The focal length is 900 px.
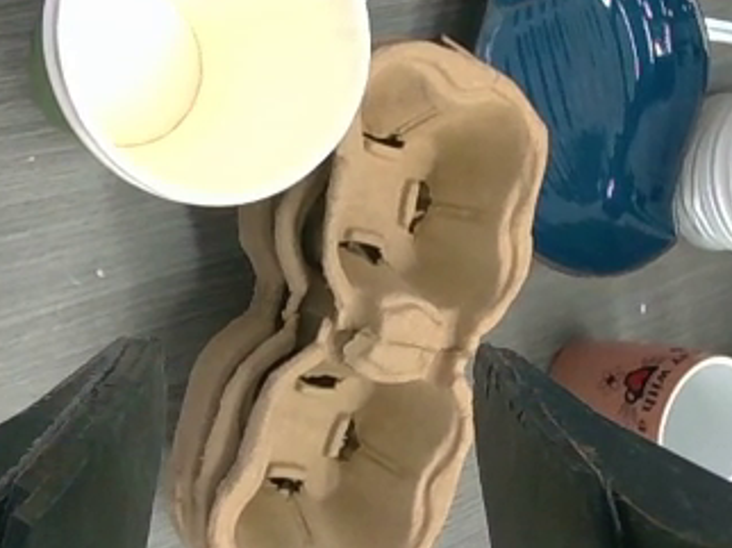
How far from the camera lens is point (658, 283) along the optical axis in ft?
1.684

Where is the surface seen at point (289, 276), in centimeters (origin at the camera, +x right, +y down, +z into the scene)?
(-2.7, 0.1, 31.5)

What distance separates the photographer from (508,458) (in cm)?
12.0

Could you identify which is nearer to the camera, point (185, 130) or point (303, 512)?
point (185, 130)

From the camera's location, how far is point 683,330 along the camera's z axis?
52.9 cm

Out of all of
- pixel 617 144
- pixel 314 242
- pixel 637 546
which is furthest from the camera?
pixel 617 144

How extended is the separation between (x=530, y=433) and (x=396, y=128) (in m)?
0.255

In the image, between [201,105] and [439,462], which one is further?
[439,462]

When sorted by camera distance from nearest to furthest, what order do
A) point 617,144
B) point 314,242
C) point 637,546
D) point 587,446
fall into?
point 637,546 < point 587,446 < point 314,242 < point 617,144

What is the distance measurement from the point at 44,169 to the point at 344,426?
0.158 meters

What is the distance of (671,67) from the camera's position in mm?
457

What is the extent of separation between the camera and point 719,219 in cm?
48.0

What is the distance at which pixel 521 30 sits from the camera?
16.29 inches

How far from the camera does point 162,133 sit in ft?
1.094

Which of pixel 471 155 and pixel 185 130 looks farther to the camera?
pixel 471 155

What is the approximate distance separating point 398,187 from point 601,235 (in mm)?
131

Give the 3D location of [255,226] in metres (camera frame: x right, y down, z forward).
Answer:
(-0.040, -0.017, 0.323)

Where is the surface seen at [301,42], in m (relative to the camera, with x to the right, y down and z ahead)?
(-0.020, -0.071, 0.270)

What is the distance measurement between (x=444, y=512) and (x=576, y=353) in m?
0.143

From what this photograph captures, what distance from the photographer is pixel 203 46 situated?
334 mm

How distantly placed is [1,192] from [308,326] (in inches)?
4.98

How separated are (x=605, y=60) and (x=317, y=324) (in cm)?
22.4

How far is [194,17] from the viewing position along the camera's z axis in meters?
0.326
